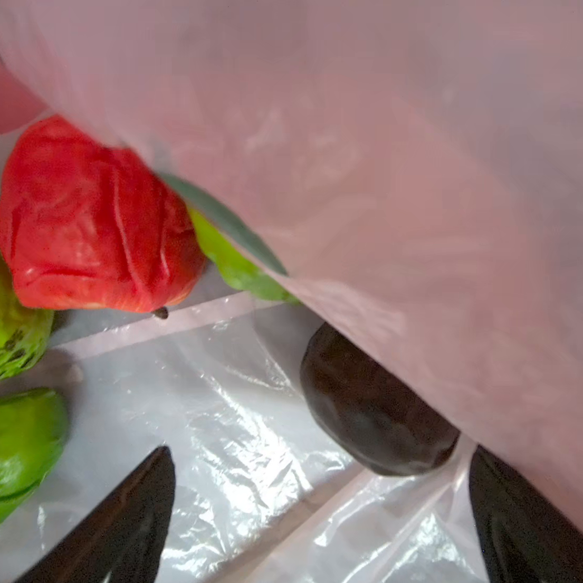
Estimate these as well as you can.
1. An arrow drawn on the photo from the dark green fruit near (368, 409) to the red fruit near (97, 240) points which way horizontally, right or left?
left
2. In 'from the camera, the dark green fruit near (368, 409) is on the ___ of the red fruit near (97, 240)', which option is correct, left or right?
right
